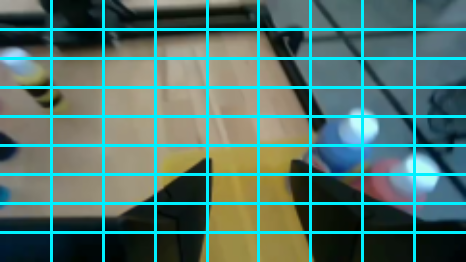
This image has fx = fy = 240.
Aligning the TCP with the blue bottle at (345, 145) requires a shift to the right.
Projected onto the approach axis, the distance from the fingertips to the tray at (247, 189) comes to 7.3 in.
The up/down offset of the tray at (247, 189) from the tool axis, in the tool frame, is 5.6 in down.
